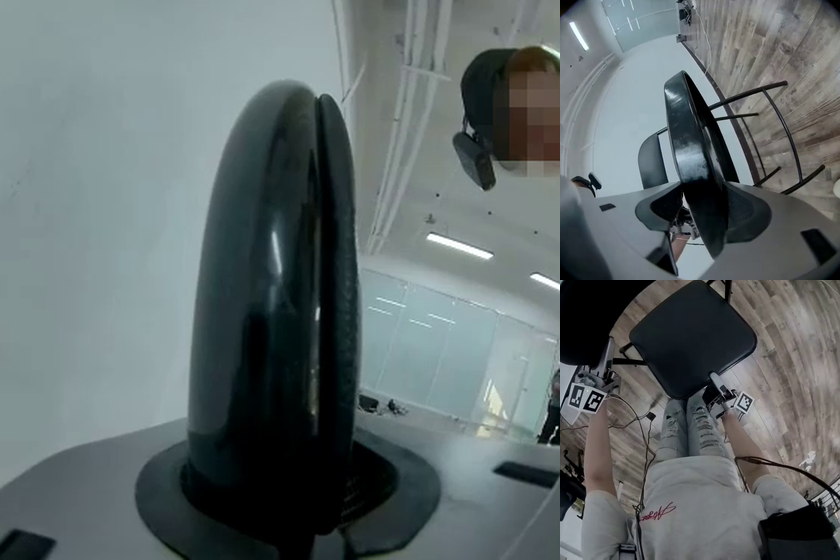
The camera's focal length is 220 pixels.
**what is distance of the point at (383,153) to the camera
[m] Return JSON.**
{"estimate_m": 2.80}

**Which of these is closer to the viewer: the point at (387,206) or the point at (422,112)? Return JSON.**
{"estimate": "point at (422,112)"}

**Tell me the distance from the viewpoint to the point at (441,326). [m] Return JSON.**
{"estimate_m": 3.76}

